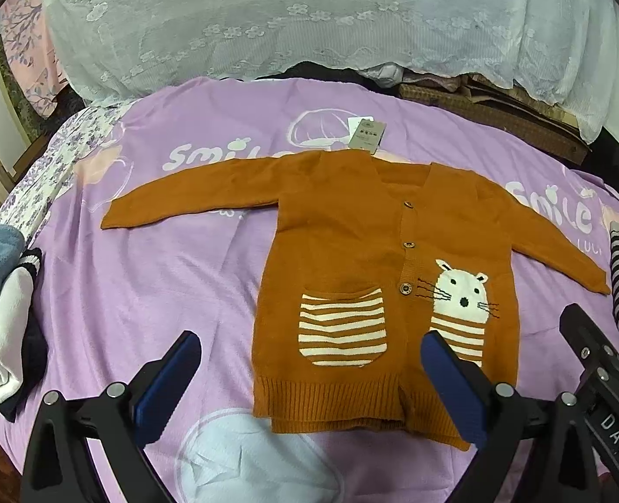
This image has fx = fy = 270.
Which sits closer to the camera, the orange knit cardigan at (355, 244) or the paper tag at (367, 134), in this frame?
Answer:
orange knit cardigan
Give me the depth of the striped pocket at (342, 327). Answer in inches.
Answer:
9.6
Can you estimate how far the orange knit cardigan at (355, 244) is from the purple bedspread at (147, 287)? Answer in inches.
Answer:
9.8
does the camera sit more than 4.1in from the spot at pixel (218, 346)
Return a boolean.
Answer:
true
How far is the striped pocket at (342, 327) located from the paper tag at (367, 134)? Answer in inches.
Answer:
14.0
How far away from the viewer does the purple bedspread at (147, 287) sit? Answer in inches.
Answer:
10.6
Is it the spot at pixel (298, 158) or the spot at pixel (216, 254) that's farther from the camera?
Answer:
spot at pixel (298, 158)
